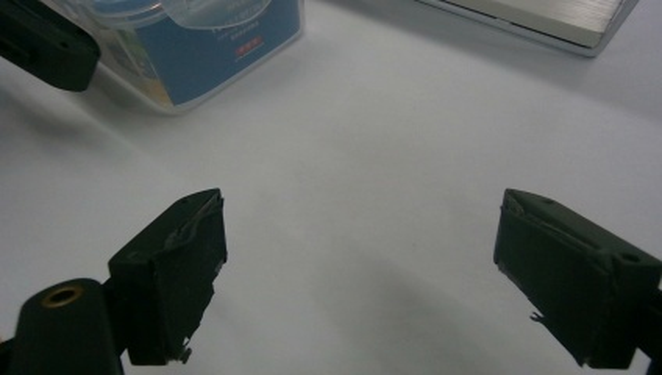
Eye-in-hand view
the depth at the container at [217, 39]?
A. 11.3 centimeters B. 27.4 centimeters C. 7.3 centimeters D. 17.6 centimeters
D
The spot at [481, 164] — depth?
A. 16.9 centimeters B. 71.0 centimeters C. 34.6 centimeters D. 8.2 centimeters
A
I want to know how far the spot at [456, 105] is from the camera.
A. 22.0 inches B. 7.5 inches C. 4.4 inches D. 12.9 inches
B
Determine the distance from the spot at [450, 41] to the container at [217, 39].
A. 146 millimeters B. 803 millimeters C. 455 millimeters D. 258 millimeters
A
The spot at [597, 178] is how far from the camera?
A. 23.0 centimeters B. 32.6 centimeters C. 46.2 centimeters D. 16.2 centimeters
D
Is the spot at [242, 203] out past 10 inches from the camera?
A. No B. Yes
A
